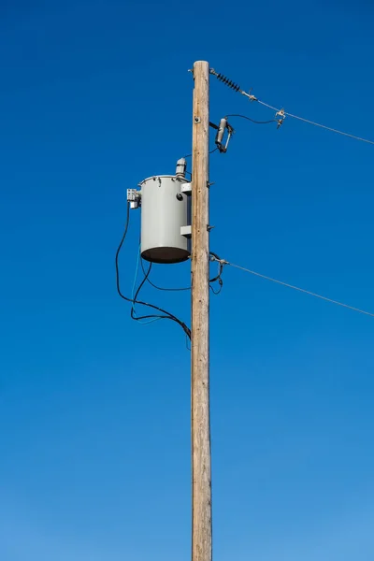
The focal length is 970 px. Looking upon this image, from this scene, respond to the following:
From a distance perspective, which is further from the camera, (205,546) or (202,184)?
(202,184)

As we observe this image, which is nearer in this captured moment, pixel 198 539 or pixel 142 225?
pixel 198 539

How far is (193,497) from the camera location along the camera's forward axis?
31.0 ft

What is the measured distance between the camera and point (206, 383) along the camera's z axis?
9.91m

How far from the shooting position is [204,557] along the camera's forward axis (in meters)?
9.17

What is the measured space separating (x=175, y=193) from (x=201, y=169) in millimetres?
474

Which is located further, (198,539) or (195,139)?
(195,139)

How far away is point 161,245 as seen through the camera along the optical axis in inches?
432

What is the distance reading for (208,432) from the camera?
967 centimetres

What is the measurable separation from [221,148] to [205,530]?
4807mm

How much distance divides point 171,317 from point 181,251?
0.83 metres

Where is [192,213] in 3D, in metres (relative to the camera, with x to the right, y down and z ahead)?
(0.06, -0.75, 10.80)

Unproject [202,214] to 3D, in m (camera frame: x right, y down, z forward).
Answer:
(0.17, -0.73, 10.73)

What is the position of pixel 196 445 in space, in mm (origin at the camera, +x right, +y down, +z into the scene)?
(97, 1636, 9594)

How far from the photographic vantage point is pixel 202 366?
32.7ft

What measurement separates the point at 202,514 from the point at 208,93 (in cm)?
486

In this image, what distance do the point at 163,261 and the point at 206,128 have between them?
1626 millimetres

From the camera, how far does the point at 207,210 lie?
424 inches

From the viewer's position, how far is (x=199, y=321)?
10172 mm

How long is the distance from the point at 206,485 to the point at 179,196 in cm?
345

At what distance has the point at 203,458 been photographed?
9.54m
